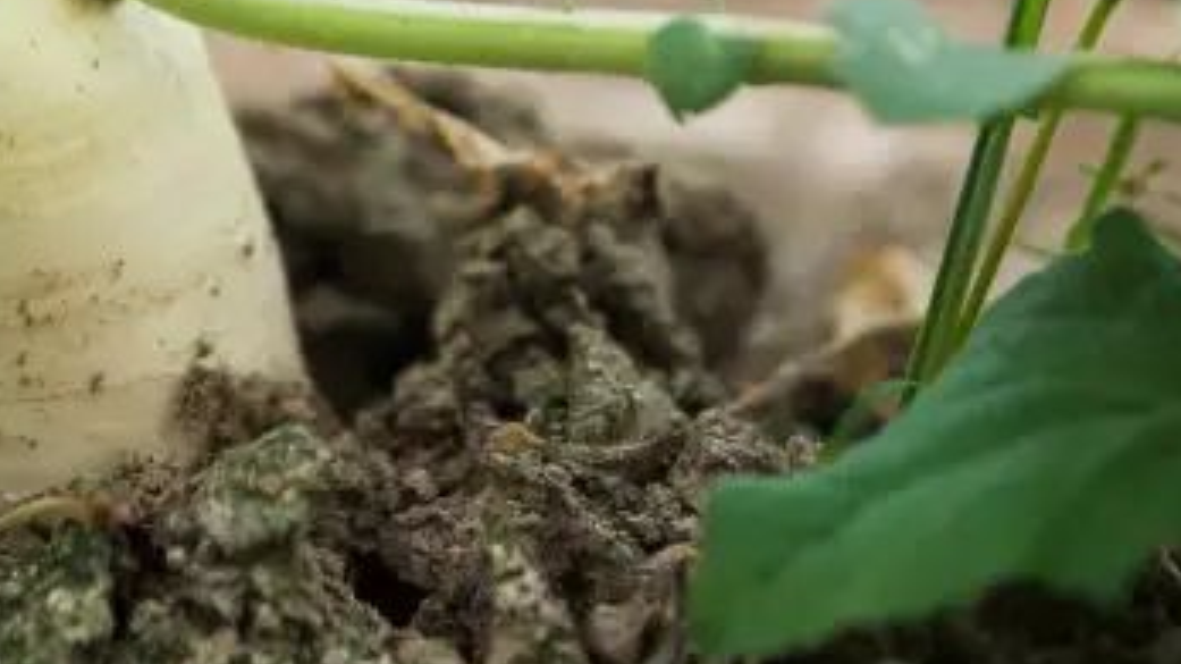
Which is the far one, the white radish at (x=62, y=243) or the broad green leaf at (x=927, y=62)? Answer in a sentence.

That would be the white radish.

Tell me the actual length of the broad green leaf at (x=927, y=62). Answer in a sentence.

My estimate is 3.3cm.

